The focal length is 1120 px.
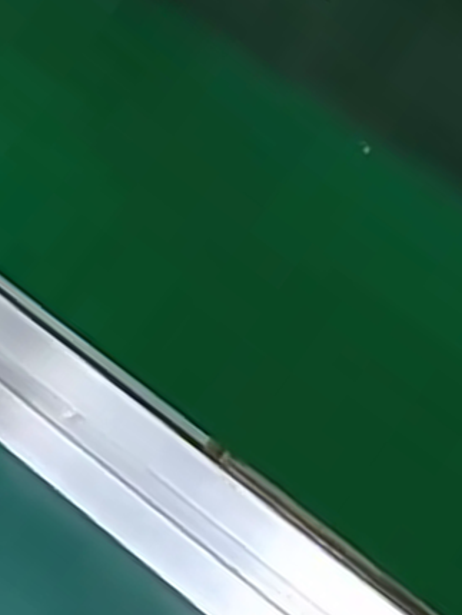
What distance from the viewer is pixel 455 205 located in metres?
0.69

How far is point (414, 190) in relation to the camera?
0.69 m

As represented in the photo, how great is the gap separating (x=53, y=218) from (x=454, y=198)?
24.7cm

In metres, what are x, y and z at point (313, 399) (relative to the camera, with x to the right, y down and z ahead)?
(0.052, 0.057, 0.700)

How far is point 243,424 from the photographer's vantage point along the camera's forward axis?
0.69 m

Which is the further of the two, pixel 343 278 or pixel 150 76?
pixel 343 278

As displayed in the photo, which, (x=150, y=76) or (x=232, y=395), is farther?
(x=232, y=395)

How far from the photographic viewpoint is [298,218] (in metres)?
0.68

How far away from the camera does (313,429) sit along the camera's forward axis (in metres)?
0.70

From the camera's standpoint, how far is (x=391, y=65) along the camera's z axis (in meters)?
0.66

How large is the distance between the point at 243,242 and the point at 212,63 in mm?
110

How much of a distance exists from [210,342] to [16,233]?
0.14 meters

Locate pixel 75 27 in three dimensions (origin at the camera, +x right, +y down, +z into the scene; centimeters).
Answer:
(-8.0, -14.4, 58.1)

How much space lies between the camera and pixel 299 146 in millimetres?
665

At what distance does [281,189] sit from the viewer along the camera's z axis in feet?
2.20

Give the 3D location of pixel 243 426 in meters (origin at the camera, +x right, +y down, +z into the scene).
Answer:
(0.008, 0.073, 0.694)

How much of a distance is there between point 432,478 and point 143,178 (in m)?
0.26

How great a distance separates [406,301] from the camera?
2.291 ft

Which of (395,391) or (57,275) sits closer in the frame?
(57,275)

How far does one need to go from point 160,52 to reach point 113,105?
39 millimetres

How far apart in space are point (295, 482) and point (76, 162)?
0.24 meters
